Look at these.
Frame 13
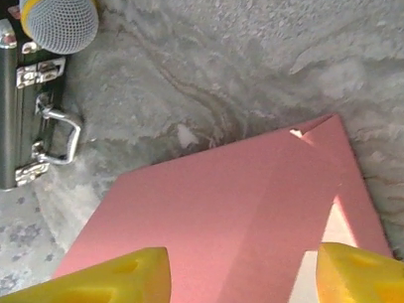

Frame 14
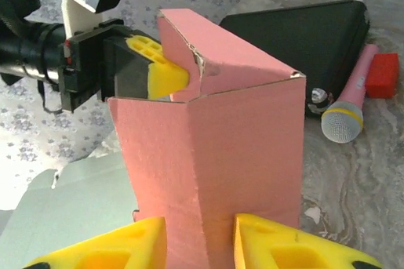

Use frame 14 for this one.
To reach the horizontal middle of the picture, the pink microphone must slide left.
